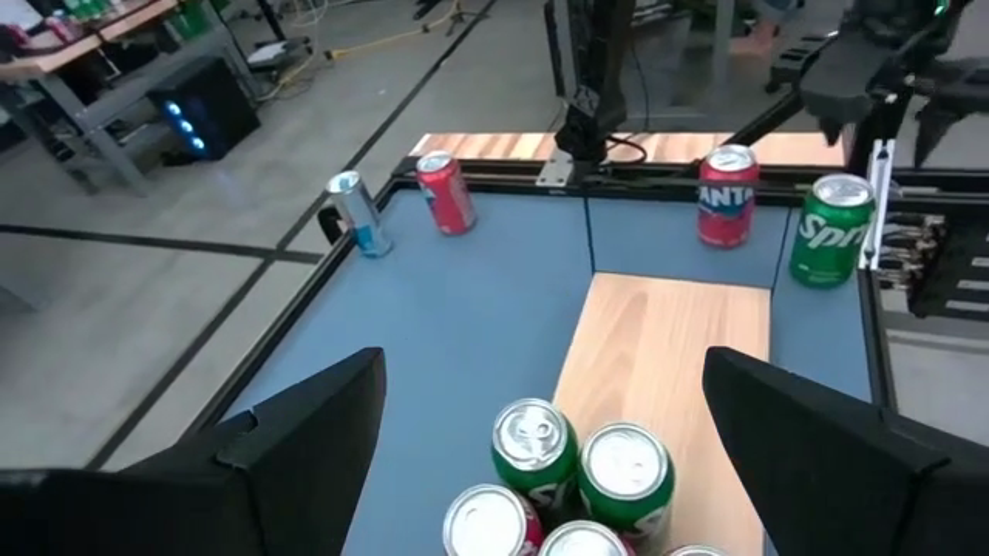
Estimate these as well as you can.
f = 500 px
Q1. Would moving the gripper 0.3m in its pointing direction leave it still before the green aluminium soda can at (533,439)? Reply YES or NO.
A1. NO

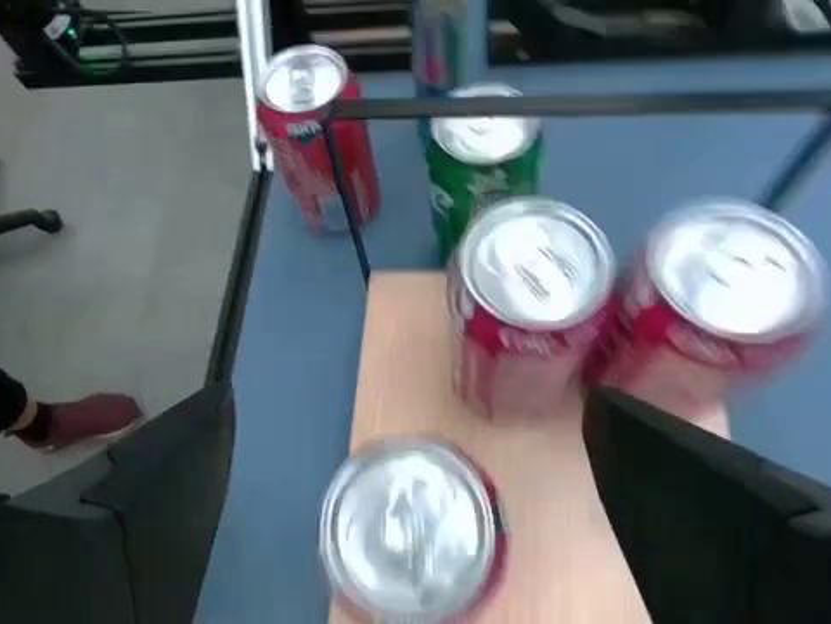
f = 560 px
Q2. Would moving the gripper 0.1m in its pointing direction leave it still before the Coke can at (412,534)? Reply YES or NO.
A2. NO

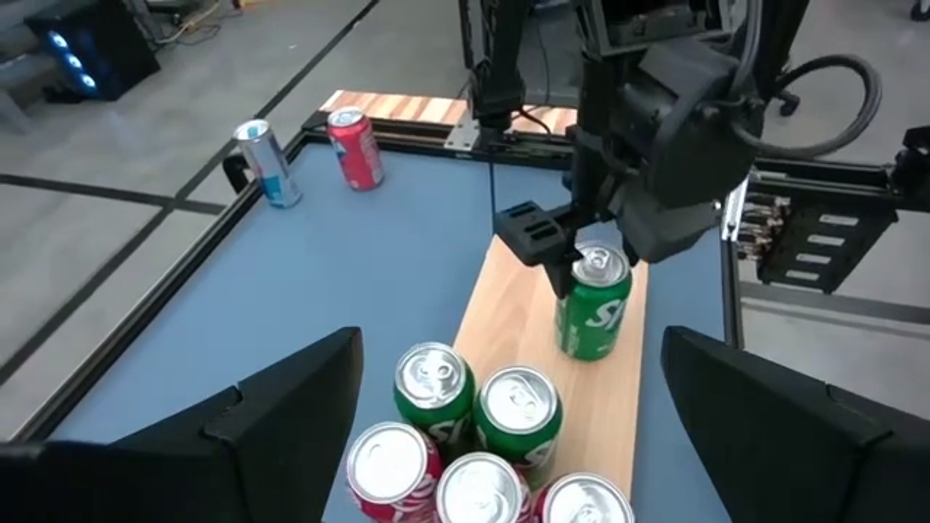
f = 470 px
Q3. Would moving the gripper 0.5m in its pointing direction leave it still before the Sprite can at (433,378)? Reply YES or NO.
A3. NO

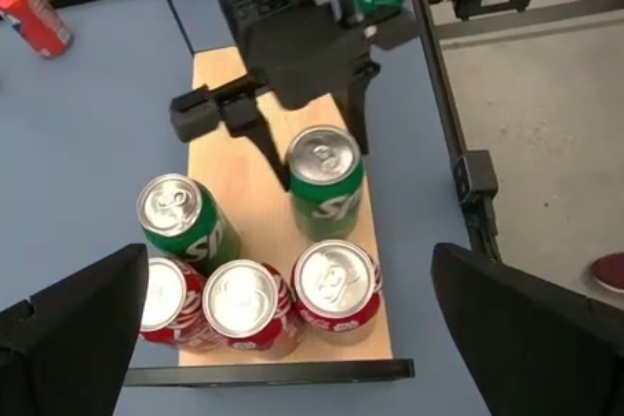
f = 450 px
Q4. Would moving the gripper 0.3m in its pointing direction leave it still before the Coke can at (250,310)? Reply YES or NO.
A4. NO

